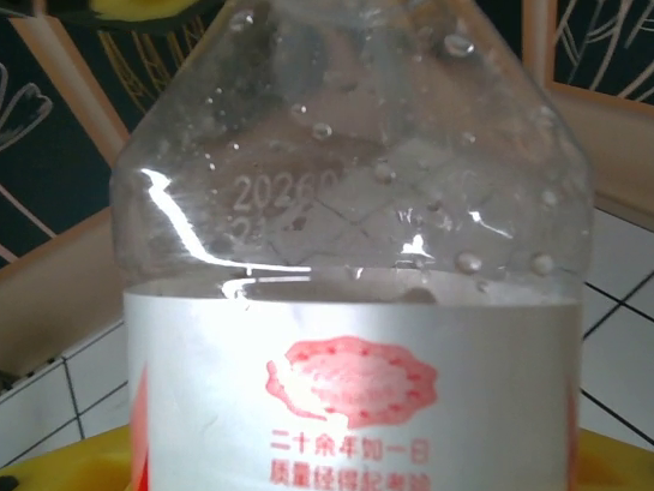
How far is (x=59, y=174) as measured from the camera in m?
0.58

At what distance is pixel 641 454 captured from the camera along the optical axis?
0.07 m

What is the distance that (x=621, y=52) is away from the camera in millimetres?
462

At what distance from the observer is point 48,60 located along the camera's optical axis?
0.52 meters

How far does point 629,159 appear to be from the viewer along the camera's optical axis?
0.52 m

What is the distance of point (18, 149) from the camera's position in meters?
0.54

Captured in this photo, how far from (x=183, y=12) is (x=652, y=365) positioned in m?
0.45

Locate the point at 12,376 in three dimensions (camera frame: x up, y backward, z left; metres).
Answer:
(-0.183, -0.647, 0.439)

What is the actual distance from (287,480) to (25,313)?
0.72 m

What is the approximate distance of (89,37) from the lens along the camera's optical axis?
533 mm

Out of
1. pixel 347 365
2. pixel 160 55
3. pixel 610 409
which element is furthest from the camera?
pixel 160 55

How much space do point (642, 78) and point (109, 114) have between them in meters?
0.59

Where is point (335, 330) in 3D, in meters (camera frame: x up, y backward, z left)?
(-0.006, -0.035, -0.001)

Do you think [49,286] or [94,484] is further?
[49,286]

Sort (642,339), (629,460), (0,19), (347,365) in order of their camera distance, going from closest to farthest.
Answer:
(347,365)
(629,460)
(642,339)
(0,19)

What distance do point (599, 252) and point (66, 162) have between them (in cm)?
62.1

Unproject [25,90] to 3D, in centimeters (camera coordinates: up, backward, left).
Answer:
(17.3, -52.2, 33.7)

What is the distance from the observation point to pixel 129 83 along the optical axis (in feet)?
1.89

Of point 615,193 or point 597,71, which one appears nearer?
point 597,71

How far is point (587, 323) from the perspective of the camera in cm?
44.3

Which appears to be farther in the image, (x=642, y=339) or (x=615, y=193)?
(x=615, y=193)

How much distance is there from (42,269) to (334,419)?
0.69 metres

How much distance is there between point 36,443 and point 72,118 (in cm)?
37.6
